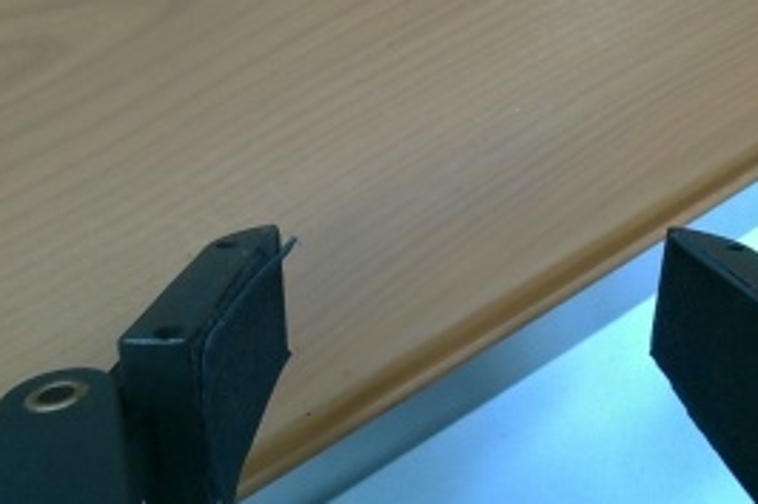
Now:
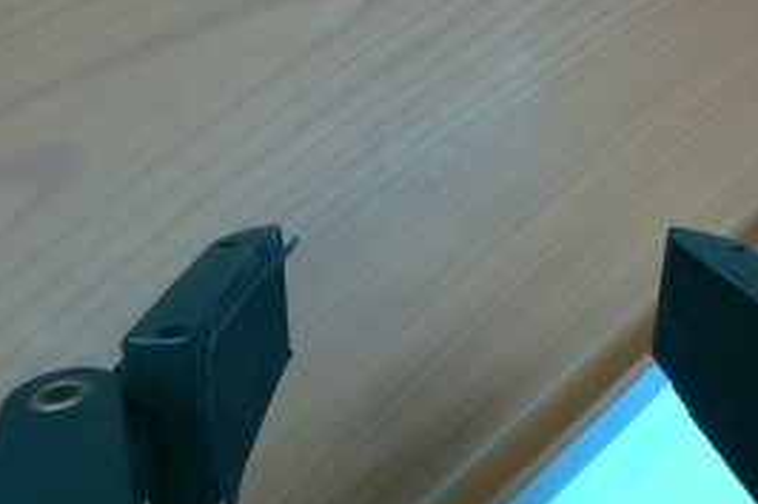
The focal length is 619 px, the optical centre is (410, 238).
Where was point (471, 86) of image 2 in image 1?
out of view
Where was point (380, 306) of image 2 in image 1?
[461, 135]
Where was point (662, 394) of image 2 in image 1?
hidden
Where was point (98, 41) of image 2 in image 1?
out of view
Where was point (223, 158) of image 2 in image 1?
out of view
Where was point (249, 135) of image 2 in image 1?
out of view
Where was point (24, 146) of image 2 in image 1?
out of view
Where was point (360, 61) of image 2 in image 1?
out of view
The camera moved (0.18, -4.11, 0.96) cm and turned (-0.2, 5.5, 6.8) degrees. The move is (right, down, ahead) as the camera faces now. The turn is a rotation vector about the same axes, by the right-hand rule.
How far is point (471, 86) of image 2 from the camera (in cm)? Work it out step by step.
Match in image 1: out of view, so can't triangulate
Depth ≈ 16.3 cm
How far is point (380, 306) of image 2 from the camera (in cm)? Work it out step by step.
Match in image 1: (461, 135)
Lens distortion: small
With the camera's turn undone = (461, 135) rotated by (0.2, -5.5, -6.8) degrees = (389, 131)
Shift in y = 131 - 306 = -175 px
Pixels from centre = 131 - 238 = -107 px
Depth = (focal length * move down - pixels from centre * move ahead) / shift = (619 * (-4.11) - (-107) * 0.96) / (-175) = (-2544.09 - (-102.72)) / (-175) = -2441.37 / (-175) = 14.0 cm
